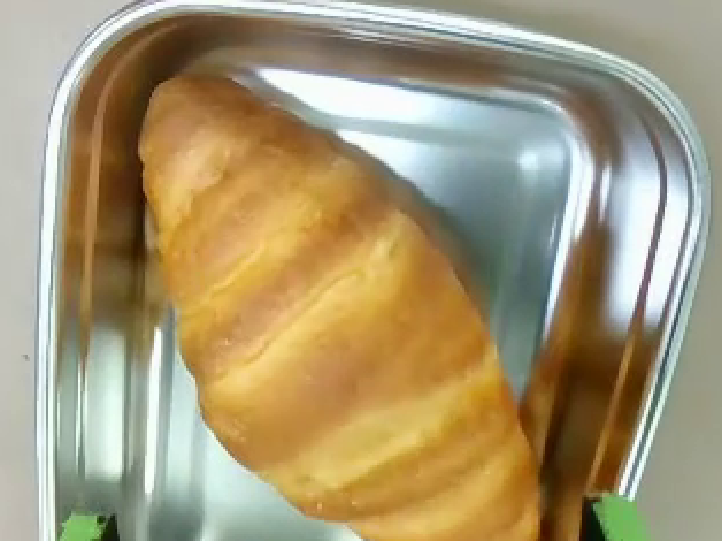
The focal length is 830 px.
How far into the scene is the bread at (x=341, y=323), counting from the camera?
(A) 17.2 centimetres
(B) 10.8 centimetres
A
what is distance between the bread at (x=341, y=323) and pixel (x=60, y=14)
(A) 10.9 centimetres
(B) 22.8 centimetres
A
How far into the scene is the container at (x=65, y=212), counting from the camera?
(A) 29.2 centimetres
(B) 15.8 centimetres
B
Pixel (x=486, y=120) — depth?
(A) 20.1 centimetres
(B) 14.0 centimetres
A
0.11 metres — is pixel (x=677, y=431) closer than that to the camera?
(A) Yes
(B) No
B
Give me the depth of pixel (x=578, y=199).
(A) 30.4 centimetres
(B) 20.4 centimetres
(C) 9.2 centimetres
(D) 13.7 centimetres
B
